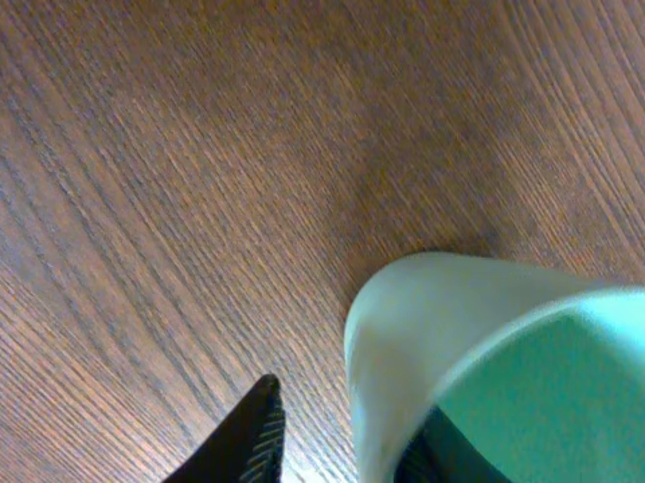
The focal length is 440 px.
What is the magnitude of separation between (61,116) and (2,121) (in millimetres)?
16

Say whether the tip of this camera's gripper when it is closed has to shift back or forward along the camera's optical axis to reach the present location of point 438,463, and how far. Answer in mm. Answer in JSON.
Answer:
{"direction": "back", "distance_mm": 37}

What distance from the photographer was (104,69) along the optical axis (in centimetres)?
13.2

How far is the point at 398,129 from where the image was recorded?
14.6cm

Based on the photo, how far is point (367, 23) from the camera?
0.459 feet

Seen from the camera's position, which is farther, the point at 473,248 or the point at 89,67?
the point at 473,248

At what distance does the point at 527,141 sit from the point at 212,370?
5.36 inches

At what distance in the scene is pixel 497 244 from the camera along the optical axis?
15.6 cm

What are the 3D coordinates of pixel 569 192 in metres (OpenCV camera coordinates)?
(0.092, -0.018, 0.157)

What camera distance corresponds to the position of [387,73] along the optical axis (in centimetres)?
14.3

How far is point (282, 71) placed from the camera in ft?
0.45

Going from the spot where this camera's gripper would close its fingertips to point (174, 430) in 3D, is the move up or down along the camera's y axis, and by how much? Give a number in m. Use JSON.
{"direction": "down", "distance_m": 0.030}

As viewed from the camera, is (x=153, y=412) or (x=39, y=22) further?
(x=153, y=412)

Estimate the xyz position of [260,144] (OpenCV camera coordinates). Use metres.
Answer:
(-0.020, -0.031, 0.141)

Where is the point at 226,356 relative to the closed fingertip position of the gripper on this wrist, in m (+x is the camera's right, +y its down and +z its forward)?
(-0.035, 0.005, 0.054)

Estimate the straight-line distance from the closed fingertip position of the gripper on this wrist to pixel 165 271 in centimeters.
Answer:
7.5

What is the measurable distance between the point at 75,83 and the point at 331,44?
0.08 metres

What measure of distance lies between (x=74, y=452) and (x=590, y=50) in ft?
0.74

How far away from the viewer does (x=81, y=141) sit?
0.439 feet

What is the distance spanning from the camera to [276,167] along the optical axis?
14.3cm

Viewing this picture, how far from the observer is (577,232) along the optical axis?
0.526ft

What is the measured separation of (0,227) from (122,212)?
35mm

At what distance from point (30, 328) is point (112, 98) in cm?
7.6

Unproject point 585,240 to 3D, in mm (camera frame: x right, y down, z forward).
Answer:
(100, 0, 161)
